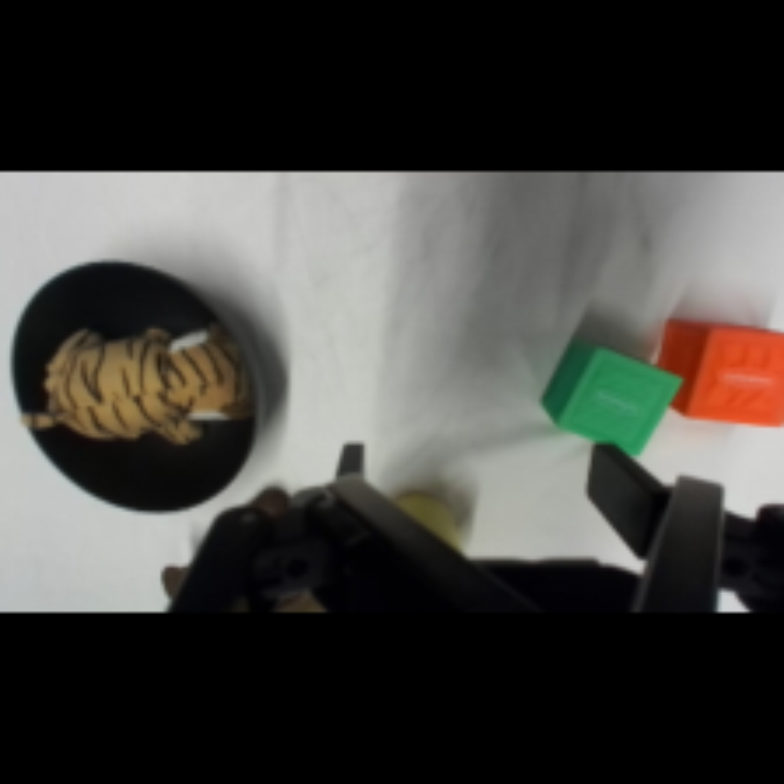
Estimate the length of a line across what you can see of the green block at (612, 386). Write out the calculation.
Actual size: about 5.6 cm
Edges: (591, 440), (625, 356)
Size in pixels = sqrt((625 - 591)^2 + (440 - 356)^2) = 91 px
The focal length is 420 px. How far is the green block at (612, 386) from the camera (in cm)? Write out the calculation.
Distance from the camera = focal length * actual size / size in pixels = 420 * 5.6 / 91 = 25.8 cm
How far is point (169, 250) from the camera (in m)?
0.32
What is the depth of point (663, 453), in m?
0.32
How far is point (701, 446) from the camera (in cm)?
31.1
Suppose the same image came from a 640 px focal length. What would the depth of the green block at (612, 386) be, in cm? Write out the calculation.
Distance from the camera = focal length * actual size / size in pixels = 640 * 5.6 / 91 = 39.4 cm
